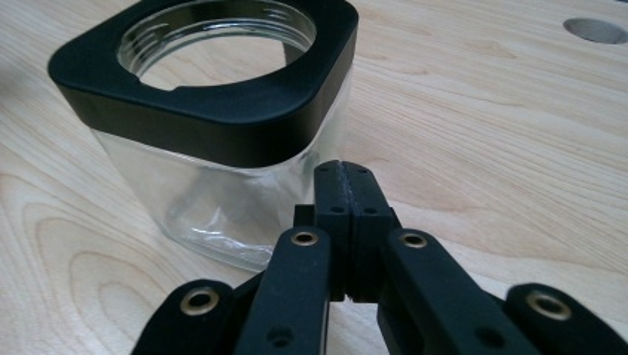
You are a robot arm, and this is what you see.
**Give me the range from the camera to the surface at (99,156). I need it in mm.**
about 179 millimeters

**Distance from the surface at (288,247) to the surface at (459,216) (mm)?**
about 113 millimeters

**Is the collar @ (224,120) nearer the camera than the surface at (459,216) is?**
yes

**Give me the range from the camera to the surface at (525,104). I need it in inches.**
about 8.3 inches

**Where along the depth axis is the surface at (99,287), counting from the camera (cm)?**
about 13.1 centimeters

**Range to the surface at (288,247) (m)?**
about 0.070 meters

